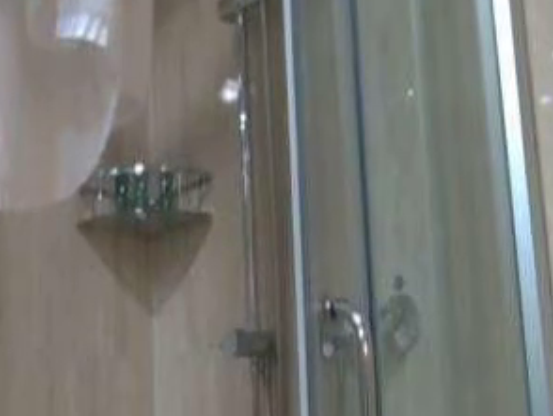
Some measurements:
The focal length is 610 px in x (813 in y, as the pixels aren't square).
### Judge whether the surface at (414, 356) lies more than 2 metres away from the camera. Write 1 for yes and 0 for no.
0

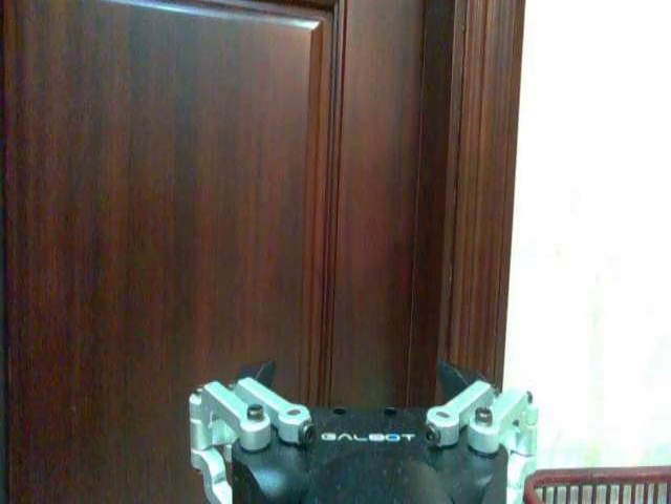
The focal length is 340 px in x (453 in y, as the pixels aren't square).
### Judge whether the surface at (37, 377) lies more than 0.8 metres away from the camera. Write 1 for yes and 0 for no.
0

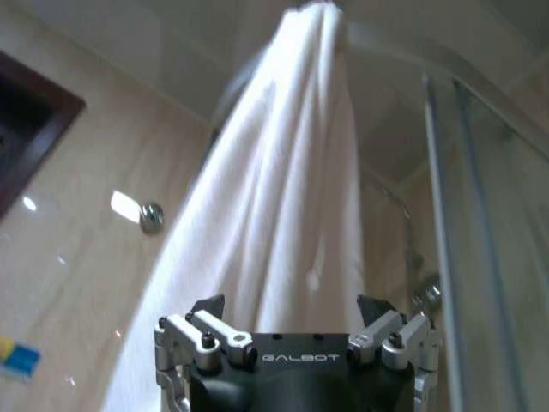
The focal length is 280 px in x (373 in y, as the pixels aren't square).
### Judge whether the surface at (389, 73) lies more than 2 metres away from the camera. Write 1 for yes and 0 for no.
0

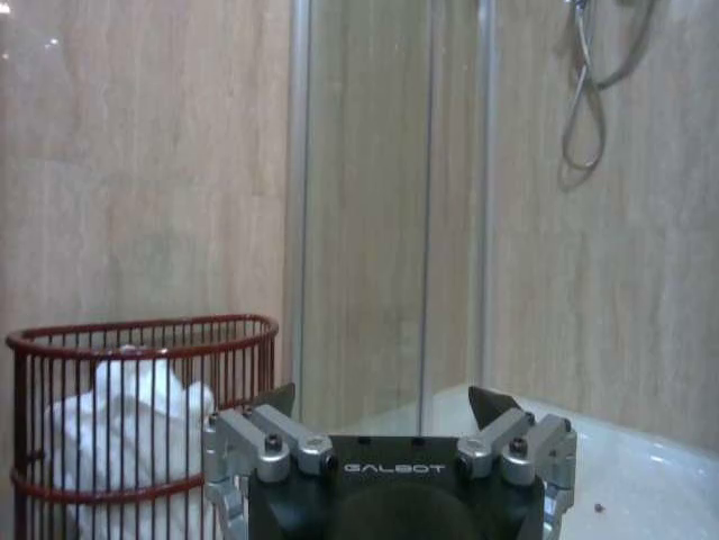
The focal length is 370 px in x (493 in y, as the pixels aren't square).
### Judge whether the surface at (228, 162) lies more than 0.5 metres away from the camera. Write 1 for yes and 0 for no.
1

